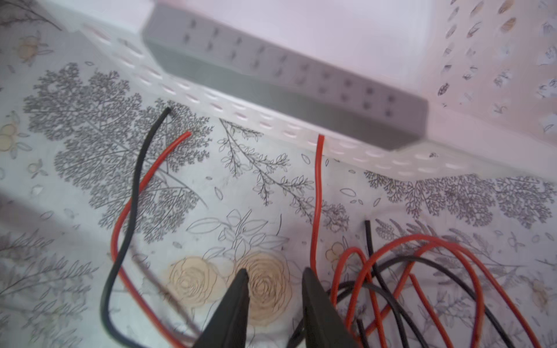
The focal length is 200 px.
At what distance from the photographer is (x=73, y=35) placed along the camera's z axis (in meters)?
0.136

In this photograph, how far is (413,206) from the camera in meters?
0.136

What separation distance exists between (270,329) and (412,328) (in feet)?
0.282

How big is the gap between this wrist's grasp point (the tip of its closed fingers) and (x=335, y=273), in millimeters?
45

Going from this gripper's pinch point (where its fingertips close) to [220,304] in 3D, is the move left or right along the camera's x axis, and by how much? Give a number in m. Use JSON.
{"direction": "left", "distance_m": 0.019}

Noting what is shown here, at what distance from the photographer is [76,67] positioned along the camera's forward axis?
0.132 metres

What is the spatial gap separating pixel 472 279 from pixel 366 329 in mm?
67

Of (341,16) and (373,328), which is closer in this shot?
(373,328)

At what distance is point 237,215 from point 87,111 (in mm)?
117

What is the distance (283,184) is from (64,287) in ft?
0.447

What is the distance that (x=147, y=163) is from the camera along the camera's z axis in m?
0.125

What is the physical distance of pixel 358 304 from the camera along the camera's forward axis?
0.398ft

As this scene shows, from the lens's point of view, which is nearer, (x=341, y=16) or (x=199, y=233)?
(x=199, y=233)

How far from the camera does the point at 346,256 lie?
0.403 feet

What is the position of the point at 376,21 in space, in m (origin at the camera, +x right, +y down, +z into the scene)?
(0.083, -0.113, 0.159)

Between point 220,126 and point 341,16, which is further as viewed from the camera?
point 341,16

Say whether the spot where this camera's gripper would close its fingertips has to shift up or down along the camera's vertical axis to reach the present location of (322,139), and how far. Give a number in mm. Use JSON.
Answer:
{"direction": "up", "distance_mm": 65}

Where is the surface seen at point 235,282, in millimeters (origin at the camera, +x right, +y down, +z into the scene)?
(-17, 44, 82)

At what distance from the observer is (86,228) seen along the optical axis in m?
0.115

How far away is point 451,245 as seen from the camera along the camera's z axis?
13.0 cm

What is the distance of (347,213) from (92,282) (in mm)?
158

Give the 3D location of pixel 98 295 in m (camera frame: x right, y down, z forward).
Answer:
(-0.100, 0.067, 0.110)

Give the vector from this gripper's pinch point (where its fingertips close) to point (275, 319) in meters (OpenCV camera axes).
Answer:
(0.001, 0.033, 0.022)

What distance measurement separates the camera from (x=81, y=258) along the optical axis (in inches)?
4.43

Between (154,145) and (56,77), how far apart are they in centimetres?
7.9
